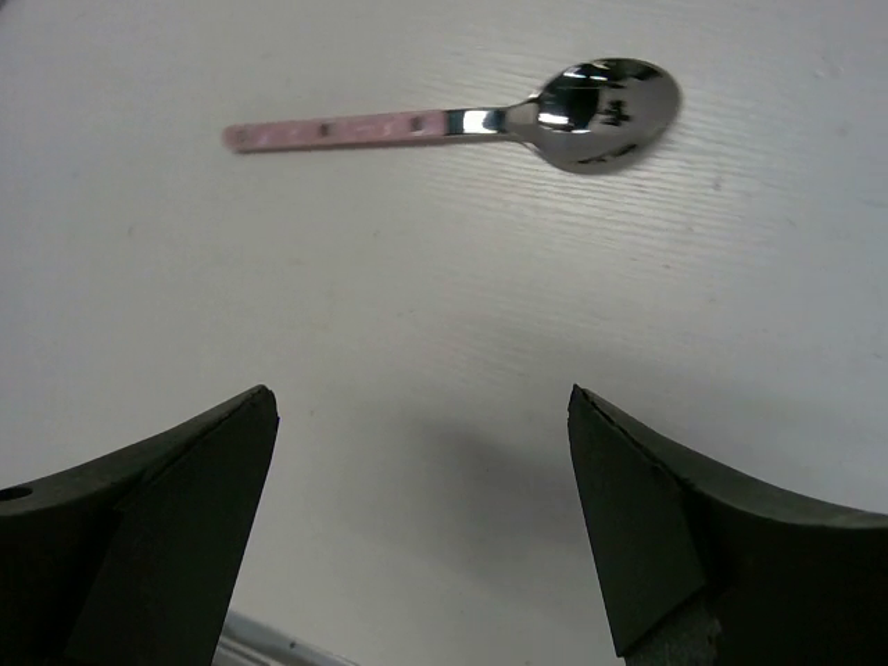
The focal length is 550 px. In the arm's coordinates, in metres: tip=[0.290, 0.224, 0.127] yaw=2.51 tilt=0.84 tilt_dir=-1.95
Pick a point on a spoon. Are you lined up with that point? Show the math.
Spoon: at (602, 110)
Spot straight below the gripper: (494, 357)
Gap right in the image ≈ 0.045 m
Gap up in the image ≈ 0.102 m
Image right, in the arm's axes = (cos(yaw), sin(yaw)) = (cos(2.51), sin(2.51)) = (-0.807, 0.590)
Image up, in the arm's axes = (-sin(yaw), cos(yaw)) = (-0.590, -0.807)
Move = gap right × image right + gap up × image up = 0.045 × (-0.807, 0.590) + 0.102 × (-0.590, -0.807) = (-0.096, -0.056) m
Goal = tip + move = (0.290, 0.224) + (-0.096, -0.056) = (0.194, 0.168) m
Length of the move = √((-0.096)² + (-0.056)²) = 0.111 m
Lined up (within 0.02 m)? 0.111 ≥ 0.02, so no
